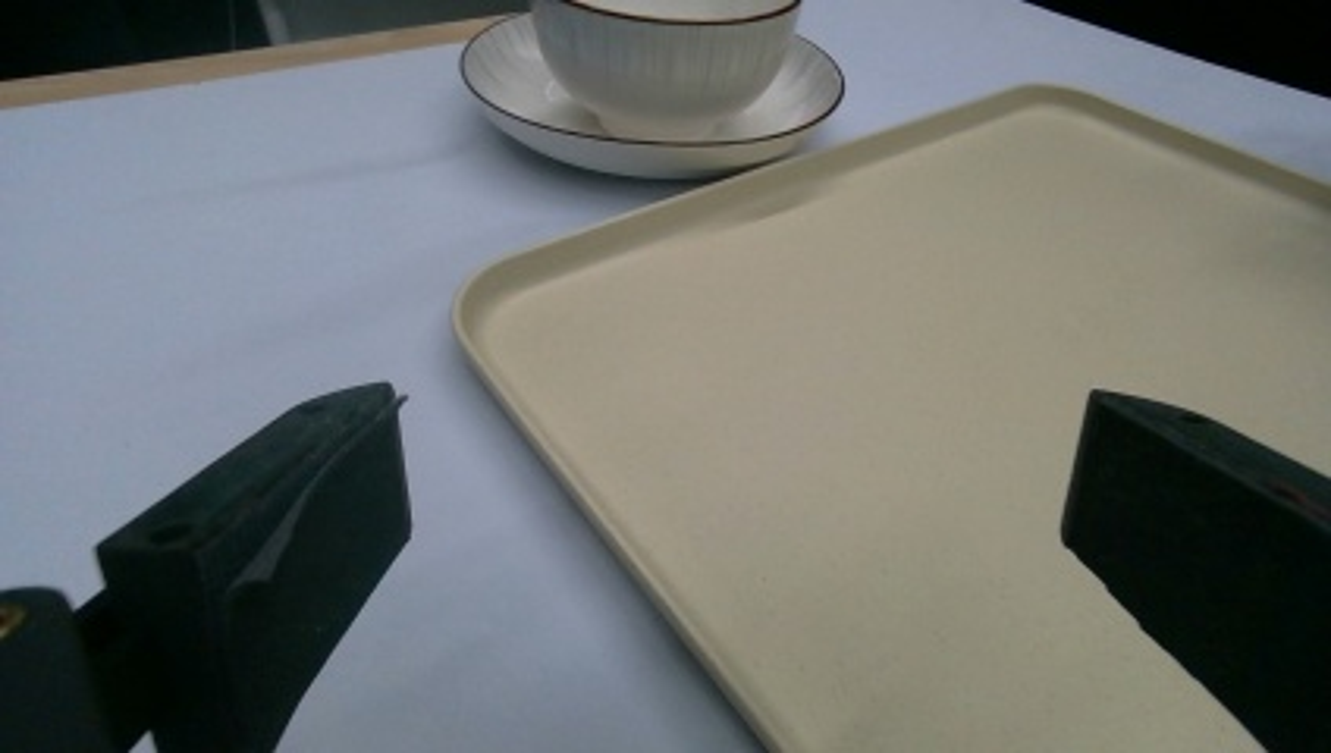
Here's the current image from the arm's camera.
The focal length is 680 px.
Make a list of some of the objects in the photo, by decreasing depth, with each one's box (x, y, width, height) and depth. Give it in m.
1. white saucer: [461, 16, 383, 163], 0.342 m
2. white cup: [531, 0, 269, 141], 0.260 m
3. beige tray: [455, 88, 876, 665], 0.211 m

